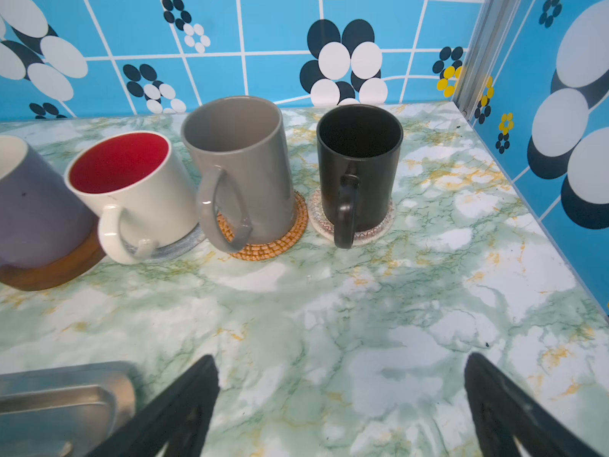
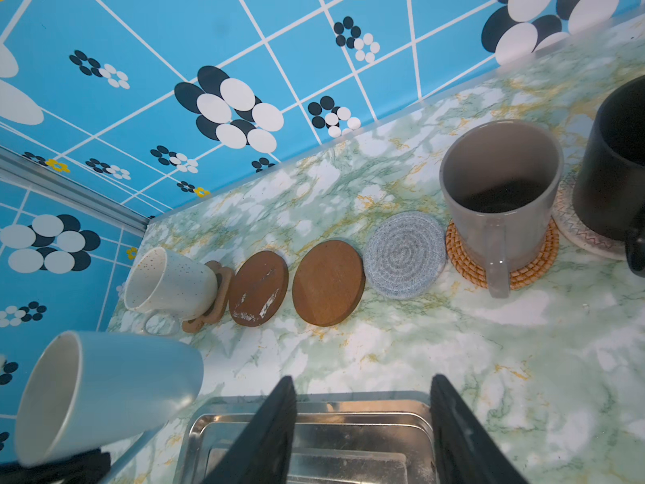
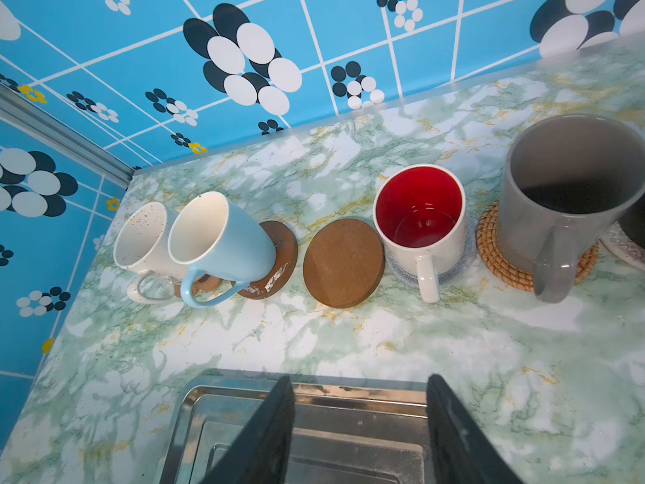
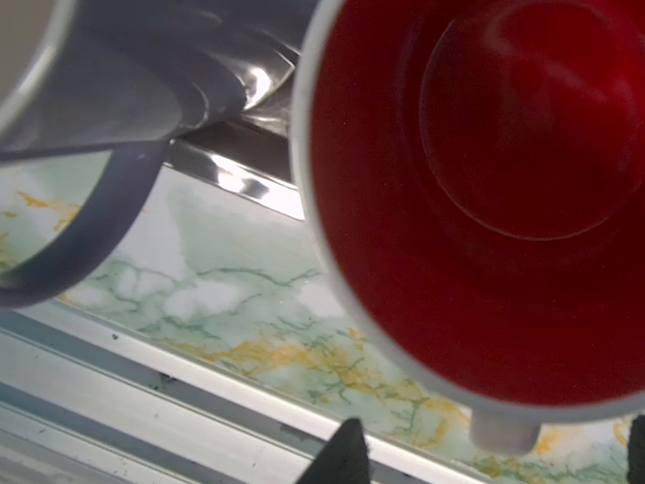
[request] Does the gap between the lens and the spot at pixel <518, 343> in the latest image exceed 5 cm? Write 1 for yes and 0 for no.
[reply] 1
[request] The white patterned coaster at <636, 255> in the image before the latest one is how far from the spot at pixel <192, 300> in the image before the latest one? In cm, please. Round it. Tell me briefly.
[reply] Straight line: 43 cm.
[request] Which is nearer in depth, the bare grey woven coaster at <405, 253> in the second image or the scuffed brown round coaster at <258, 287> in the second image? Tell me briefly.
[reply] The bare grey woven coaster, by the look of it.
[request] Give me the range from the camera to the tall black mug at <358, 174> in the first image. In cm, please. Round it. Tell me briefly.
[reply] It's about 21 cm away.
